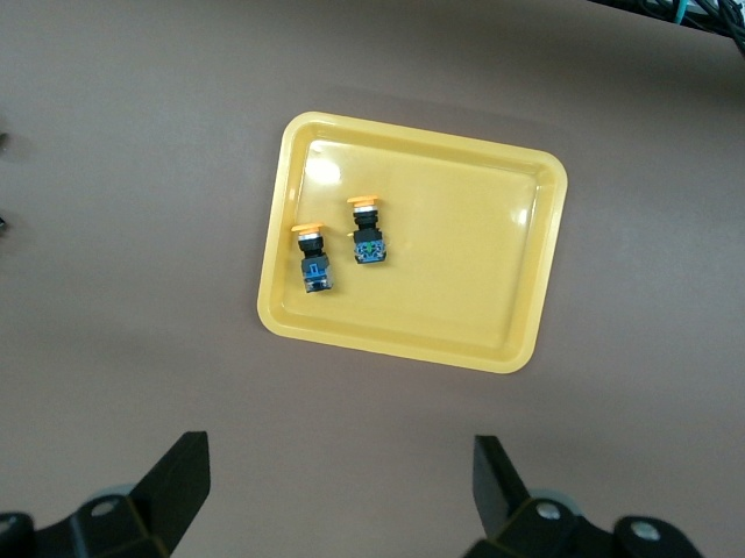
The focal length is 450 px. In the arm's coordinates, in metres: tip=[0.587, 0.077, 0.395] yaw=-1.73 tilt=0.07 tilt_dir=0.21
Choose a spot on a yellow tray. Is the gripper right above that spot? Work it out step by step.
Yellow tray: pixel (469, 208)
Spot straight below the gripper: (372, 312)
Offset right in the picture ~ 0.119 m
Offset up in the picture ~ 0.127 m
Picture right, in the arm's axes = (cos(yaw), sin(yaw)) = (cos(-1.73), sin(-1.73)) = (-0.159, -0.987)
Picture up, in the arm's axes = (-sin(yaw), cos(yaw)) = (0.987, -0.159)
Move = offset right * picture right + offset up * picture up = 0.119 * (-0.159, -0.987) + 0.127 * (0.987, -0.159) = (0.106, -0.138) m
Goal = tip + move = (0.587, 0.077) + (0.106, -0.138) = (0.693, -0.061) m
Length of the move = sqrt(0.106**2 + (-0.138)**2) = 0.174 m
Lined up (within 0.02 m)? 0.174 >= 0.02, so no
